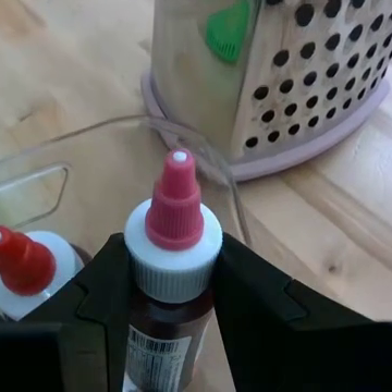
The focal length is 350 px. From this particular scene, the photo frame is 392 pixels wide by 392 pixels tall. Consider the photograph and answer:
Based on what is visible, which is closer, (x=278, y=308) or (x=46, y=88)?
(x=278, y=308)

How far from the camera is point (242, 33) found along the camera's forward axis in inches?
5.86

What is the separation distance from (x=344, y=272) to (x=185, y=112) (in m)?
0.127

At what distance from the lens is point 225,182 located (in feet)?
0.741

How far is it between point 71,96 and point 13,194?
0.305 ft

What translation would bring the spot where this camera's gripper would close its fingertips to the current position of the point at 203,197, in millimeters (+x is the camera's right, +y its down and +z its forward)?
(10, -17, 118)

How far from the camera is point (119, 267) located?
0.081 meters

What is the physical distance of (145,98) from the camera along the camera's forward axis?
243 mm

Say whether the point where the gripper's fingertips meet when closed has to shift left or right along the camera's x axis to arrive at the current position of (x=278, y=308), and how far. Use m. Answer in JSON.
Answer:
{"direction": "right", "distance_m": 0.020}

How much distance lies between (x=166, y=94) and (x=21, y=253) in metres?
0.147

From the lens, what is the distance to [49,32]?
1.001 ft

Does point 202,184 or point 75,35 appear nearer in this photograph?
point 202,184

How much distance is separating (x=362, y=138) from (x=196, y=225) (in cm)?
21.0

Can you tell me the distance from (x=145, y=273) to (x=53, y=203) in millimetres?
154

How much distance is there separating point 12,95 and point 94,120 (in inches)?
2.97

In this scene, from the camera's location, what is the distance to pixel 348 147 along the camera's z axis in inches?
10.03

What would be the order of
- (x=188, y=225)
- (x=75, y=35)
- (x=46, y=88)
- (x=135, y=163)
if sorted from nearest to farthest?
(x=188, y=225) → (x=135, y=163) → (x=46, y=88) → (x=75, y=35)

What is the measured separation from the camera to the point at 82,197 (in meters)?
0.224

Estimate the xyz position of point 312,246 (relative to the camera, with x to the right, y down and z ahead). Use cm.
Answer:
(6.7, 2.9, 21.7)

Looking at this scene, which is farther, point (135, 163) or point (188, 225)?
point (135, 163)

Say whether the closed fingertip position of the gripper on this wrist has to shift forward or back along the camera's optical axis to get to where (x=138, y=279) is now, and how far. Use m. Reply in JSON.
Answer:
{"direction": "back", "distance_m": 0.018}

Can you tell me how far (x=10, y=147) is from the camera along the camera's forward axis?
24.0cm

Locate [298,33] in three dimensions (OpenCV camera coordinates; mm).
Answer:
(42, -67, 152)

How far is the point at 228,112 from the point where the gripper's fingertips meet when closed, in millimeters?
99

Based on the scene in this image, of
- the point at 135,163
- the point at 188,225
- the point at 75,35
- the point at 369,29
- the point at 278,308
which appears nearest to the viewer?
the point at 278,308

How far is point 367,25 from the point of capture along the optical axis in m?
0.170

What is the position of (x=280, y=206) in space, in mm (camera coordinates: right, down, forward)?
(51, 6, 229)
